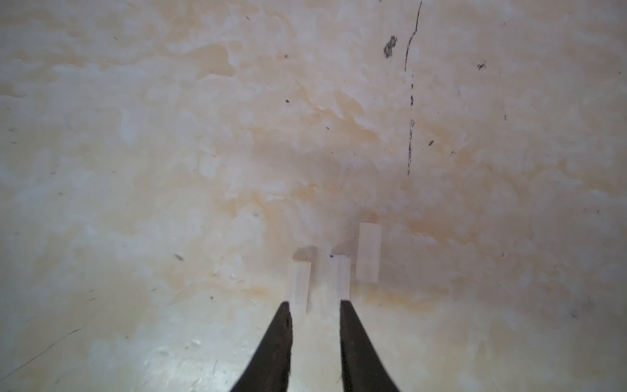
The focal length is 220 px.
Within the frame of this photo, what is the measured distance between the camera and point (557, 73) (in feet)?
0.621

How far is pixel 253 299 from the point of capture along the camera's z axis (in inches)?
5.91

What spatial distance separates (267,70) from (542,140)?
230 millimetres

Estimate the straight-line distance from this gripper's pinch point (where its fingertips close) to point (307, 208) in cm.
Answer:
7.7

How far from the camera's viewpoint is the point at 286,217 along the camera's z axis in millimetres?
159

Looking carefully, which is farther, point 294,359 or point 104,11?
point 104,11

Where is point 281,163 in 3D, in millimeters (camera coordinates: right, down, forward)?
(-26, -21, 165)

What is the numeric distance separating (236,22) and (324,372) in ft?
0.834

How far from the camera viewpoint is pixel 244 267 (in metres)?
0.153

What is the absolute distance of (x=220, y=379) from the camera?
14.2cm

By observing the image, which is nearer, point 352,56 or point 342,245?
point 342,245

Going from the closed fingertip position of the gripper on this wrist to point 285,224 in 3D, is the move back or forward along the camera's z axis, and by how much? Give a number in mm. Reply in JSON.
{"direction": "forward", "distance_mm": 63}

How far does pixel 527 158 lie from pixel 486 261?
0.086m

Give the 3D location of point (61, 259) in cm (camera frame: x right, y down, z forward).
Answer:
(-17.0, 4.2, 14.7)

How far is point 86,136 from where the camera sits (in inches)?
6.29

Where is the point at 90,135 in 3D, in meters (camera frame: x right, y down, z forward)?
(-0.164, -0.039, 0.160)

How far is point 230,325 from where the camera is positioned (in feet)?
0.482

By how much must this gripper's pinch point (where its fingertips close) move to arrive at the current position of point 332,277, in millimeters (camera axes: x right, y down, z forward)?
(11, 5, 60)

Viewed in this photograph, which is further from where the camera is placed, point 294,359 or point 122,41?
point 122,41

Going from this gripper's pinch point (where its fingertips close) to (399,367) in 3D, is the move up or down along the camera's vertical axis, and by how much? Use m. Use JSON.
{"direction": "down", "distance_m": 0.060}

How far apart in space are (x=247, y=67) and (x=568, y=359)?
31.1cm

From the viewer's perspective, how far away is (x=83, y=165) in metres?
0.157

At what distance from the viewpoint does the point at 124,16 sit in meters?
0.175

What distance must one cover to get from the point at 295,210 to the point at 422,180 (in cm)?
9.9

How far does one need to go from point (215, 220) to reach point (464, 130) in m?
0.203
